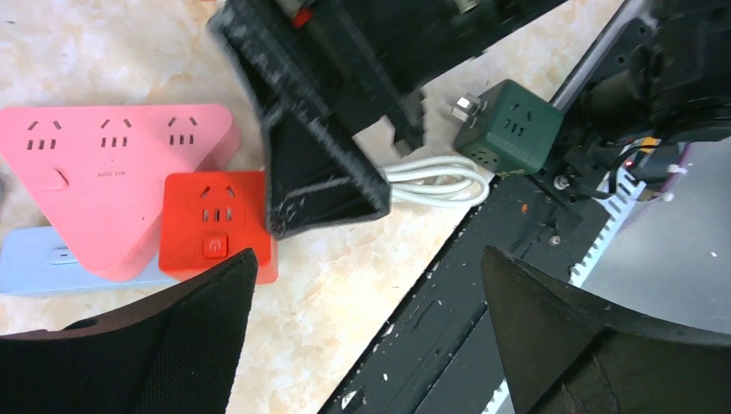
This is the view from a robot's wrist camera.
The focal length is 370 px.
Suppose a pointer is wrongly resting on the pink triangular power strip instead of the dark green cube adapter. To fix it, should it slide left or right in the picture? right
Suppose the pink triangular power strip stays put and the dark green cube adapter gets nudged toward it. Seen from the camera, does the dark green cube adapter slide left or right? left
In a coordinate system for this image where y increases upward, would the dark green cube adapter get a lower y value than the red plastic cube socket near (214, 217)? no
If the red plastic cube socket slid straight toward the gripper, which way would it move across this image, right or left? right
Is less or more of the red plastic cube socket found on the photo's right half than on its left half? less
